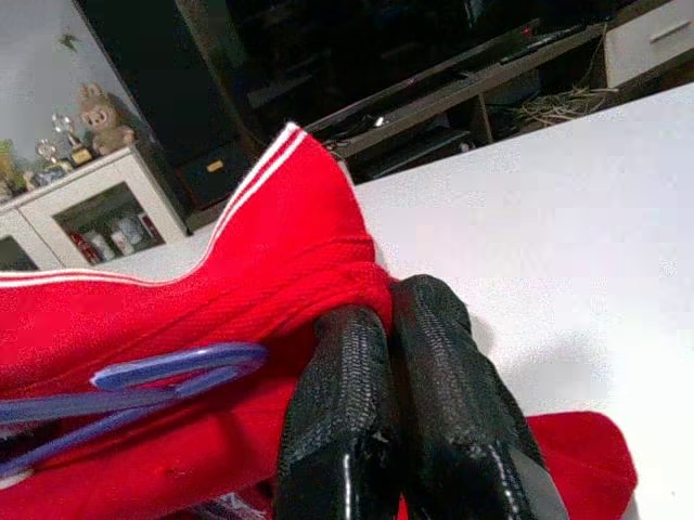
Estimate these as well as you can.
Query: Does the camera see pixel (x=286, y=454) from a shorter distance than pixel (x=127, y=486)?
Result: yes
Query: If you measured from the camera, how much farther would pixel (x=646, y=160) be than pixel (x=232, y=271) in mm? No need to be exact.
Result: 334 millimeters
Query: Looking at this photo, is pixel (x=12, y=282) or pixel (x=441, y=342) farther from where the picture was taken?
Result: pixel (x=12, y=282)
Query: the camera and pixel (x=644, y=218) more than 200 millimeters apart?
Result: yes
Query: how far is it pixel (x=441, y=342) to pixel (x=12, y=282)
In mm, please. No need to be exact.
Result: 128 millimeters
